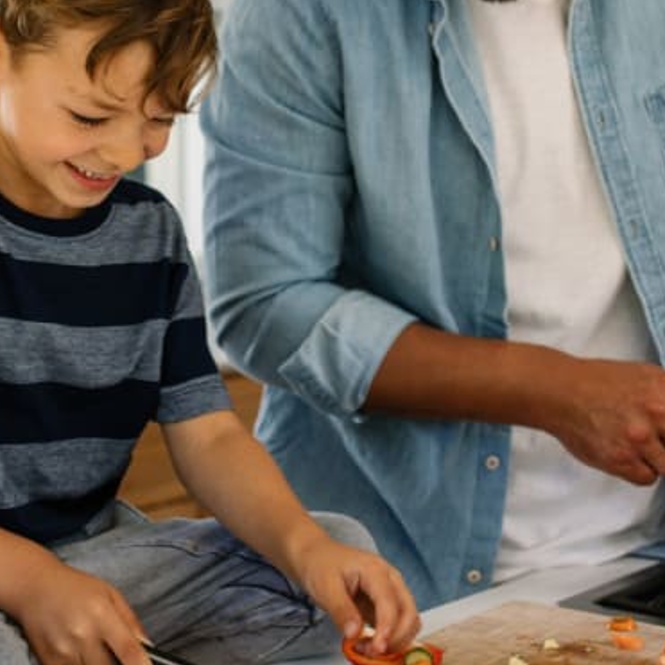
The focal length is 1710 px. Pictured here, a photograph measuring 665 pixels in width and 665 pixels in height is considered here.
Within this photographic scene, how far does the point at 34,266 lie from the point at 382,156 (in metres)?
0.40

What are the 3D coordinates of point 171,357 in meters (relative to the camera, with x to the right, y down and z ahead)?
(-0.14, 0.02, 1.50)

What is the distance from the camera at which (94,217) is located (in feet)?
4.77

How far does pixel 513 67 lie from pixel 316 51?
0.20 m

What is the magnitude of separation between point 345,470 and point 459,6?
495mm

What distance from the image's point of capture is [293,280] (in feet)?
5.36

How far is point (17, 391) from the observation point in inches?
55.2

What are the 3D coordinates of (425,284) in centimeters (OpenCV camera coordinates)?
(9, -5, 168)

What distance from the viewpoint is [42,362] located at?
1416mm

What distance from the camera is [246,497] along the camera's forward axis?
4.74 feet

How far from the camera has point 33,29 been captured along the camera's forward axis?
133 centimetres

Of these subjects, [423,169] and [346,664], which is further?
[423,169]

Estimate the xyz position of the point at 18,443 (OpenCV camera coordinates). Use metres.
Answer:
(-0.25, 0.09, 1.41)

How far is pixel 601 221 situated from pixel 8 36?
0.64 meters

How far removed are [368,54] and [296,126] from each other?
99mm

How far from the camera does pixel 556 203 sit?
5.57ft

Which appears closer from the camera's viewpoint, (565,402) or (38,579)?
(38,579)

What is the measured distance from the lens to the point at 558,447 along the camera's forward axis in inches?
68.0

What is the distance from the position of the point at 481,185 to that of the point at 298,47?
0.22m

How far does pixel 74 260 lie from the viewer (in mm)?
1434

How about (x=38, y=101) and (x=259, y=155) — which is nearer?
(x=38, y=101)
